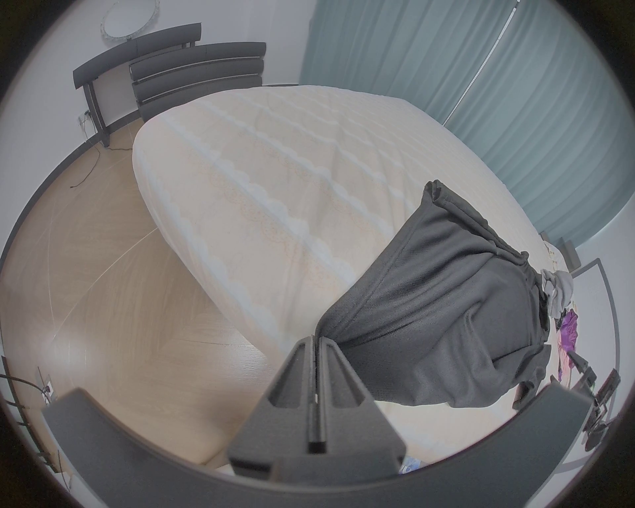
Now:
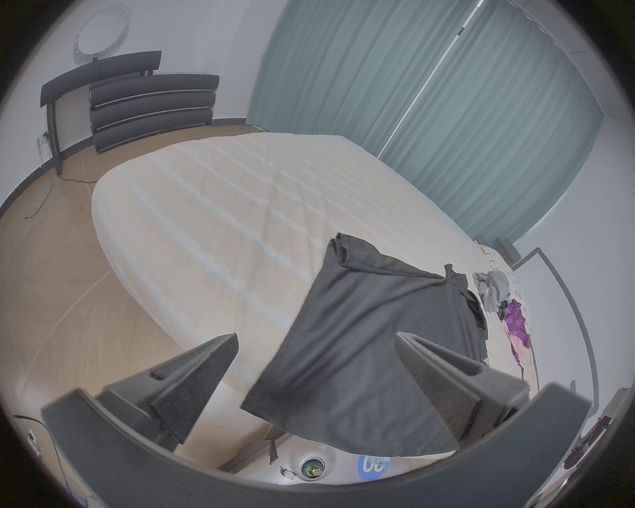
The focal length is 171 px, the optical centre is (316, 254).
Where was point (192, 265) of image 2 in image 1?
[239, 198]
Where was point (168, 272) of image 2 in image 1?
[206, 205]
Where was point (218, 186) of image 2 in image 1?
[275, 123]
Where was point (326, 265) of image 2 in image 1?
[410, 219]
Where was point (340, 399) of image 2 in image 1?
[414, 399]
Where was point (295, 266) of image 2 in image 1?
[372, 214]
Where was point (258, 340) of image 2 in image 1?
[319, 306]
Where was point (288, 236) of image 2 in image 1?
[362, 179]
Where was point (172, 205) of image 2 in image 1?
[220, 138]
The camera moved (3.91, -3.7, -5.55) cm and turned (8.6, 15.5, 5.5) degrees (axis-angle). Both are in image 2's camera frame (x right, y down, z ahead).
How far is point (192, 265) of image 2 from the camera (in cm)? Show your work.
In image 1: (239, 198)
Lens distortion: too large to triangulate
Depth ≈ 18.7 cm
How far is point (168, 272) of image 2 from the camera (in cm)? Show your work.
In image 1: (206, 205)
Lens distortion: too large to triangulate
Depth ≈ 16.9 cm
